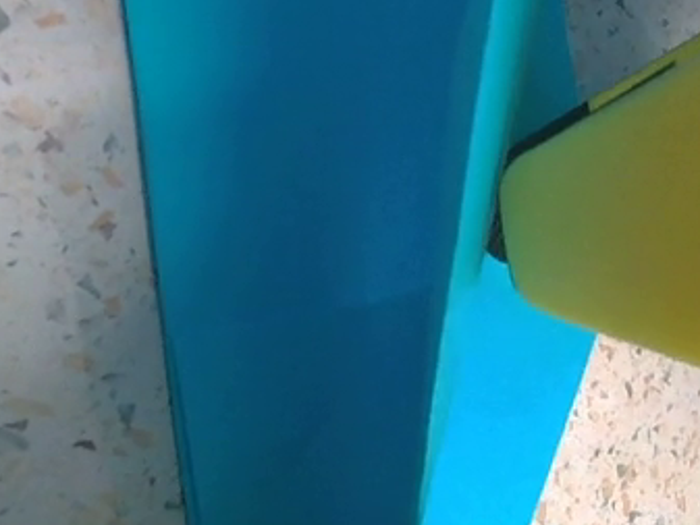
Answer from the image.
- point [680, 335] camera distance: 0.069 m
- Euclidean distance point [106, 208] to point [3, 496]: 0.032 m
- point [9, 133] camera distance: 0.087 m
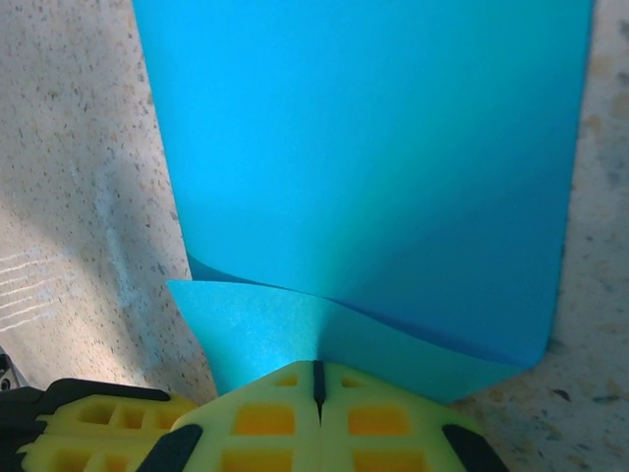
- point [61, 29] camera distance: 0.137 m
- Euclidean distance point [37, 424] to point [317, 174]: 0.112 m
- point [37, 424] camera distance: 0.113 m
